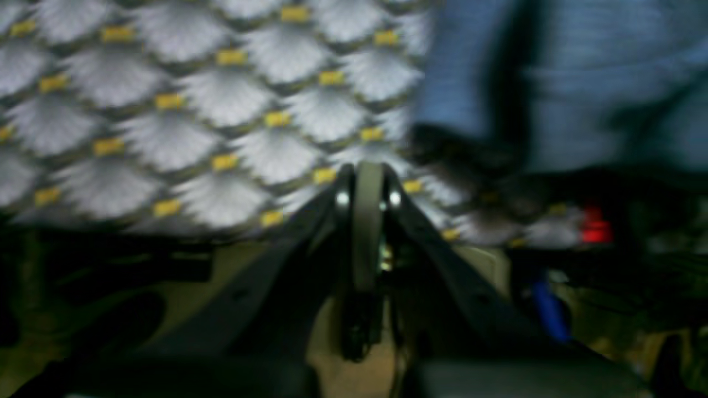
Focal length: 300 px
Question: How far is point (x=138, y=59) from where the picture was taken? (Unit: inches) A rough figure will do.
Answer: roughly 4in

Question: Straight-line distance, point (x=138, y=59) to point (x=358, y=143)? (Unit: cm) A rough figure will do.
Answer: roughly 8cm

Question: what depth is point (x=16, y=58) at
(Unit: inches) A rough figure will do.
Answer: roughly 4in

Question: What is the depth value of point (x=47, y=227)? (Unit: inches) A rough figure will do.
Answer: roughly 4in

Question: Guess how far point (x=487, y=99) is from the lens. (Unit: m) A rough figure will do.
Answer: roughly 0.11m

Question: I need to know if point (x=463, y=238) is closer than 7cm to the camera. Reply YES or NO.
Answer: NO

